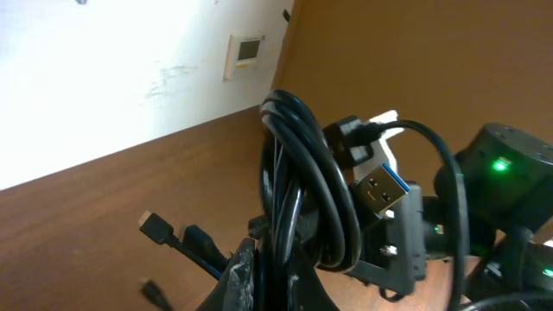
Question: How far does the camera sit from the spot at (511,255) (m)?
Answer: About 0.213 m from the camera.

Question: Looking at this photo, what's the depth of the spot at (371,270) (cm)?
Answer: Roughly 16.3 cm.

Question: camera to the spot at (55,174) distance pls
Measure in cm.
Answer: Around 56.7 cm.

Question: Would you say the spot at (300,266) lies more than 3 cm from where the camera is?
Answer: yes

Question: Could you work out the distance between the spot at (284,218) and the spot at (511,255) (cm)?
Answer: 22.7 cm or so.

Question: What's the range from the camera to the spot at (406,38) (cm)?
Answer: It's 70.4 cm away.

